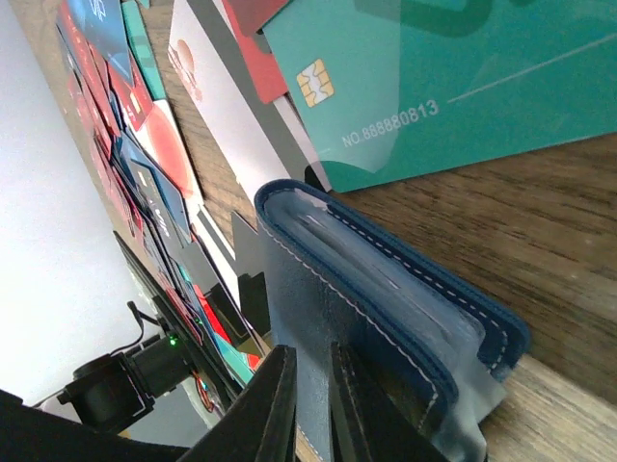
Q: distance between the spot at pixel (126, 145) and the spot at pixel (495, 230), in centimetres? 25.9 cm.
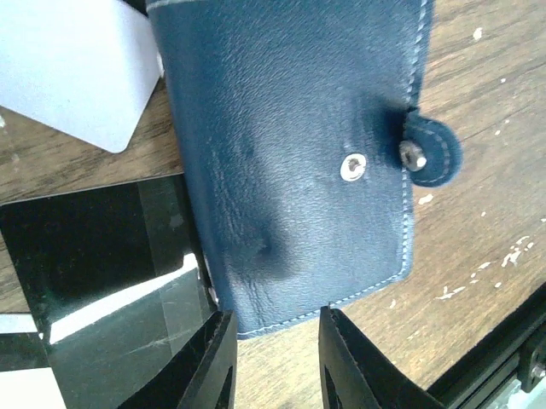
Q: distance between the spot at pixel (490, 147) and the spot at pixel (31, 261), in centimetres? 21.4 cm.
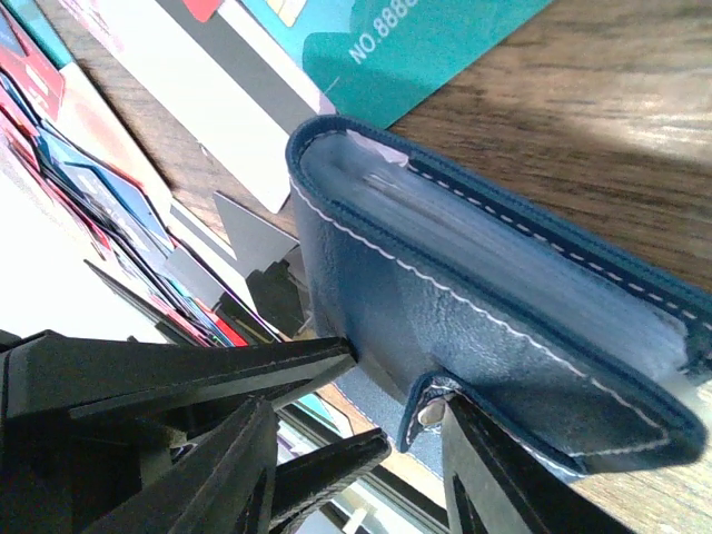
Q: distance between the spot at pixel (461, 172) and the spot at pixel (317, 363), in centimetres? 6.6 cm.
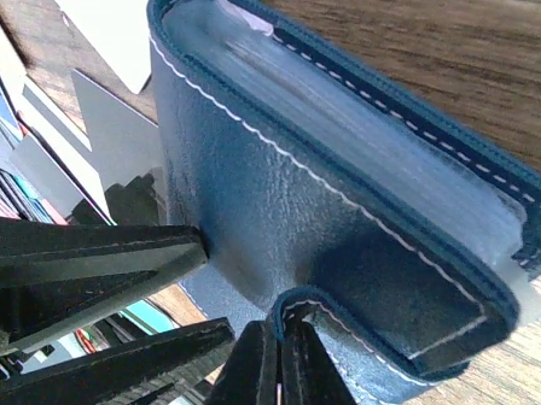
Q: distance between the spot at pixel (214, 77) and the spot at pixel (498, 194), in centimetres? 4.6 cm.
